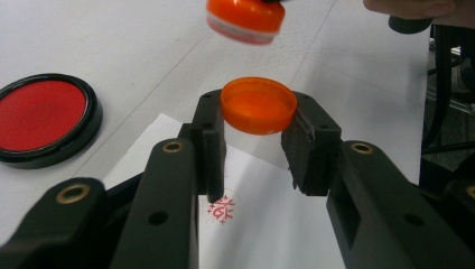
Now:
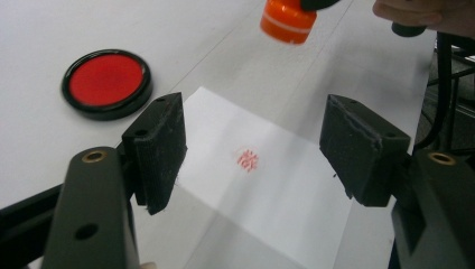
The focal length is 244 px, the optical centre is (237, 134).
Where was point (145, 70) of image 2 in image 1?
[88, 98]
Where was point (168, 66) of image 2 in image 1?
[121, 90]
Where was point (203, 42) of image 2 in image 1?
[165, 56]
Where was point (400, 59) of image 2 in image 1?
[393, 64]
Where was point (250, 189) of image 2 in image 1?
[225, 249]
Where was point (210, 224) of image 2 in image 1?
out of view
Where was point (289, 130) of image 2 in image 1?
[271, 162]
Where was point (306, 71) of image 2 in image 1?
[288, 85]
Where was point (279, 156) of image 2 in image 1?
[260, 198]
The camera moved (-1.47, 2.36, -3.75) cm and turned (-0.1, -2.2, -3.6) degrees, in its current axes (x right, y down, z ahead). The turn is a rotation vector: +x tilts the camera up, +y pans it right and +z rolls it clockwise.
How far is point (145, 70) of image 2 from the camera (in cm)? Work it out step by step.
Same point in image 1: (88, 98)
Lens distortion: small
With the camera's turn undone = (88, 98) rotated by (0.1, 2.2, 3.6) degrees = (103, 90)
Shift in x = 103 - 145 = -42 px
Pixels from centre = 103 - 237 = -134 px
Depth = (focal length × move right - pixels from centre × move ahead) / shift = (244 × (-1.47) - (-134) × (-3.75)) / (-42) = (-358.68 - 502.5) / (-42) = -861.18 / (-42) = 20.5 cm
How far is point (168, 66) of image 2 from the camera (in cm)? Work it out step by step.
Same point in image 1: (121, 90)
Lens distortion: small
With the camera's turn undone = (121, 90) rotated by (0.1, 2.2, 3.6) degrees = (135, 84)
Shift in x = 135 - 168 = -33 px
Pixels from centre = 135 - 237 = -102 px
Depth = (focal length × move right - pixels from centre × move ahead) / shift = (244 × (-1.47) - (-102) × (-3.75)) / (-33) = (-358.68 - 382.5) / (-33) = -741.18 / (-33) = 22.5 cm
